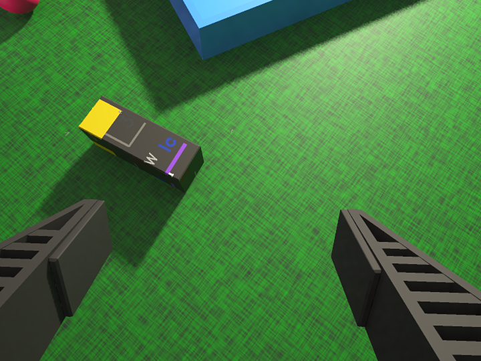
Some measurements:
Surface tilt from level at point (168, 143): 0 degrees
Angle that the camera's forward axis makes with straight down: 17 degrees
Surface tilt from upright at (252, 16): 0 degrees
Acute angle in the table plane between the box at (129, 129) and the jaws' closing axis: 26 degrees
